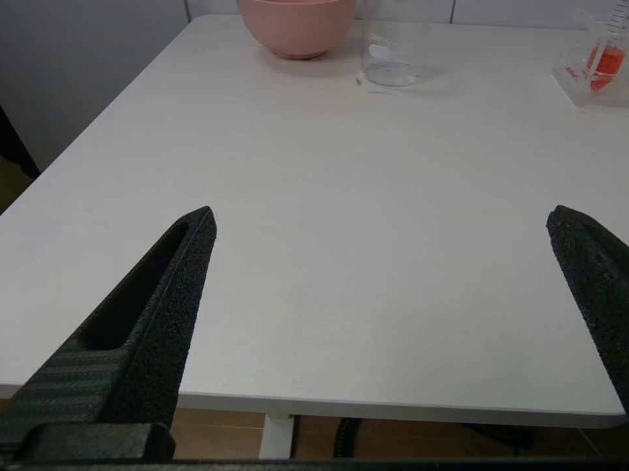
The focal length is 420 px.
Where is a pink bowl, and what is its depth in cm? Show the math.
Position in the image: (298, 27)
Edges: (248, 29), (347, 29)
Apparent span = 347 - 248 = 99 px
Real span ~ 11.5 cm
Depth = focal length * real span / apparent span = 420 * 11.5 / 99 = 48.8 cm
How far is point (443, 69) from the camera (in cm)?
49.6
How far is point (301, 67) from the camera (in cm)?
49.4
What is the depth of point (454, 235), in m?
0.30
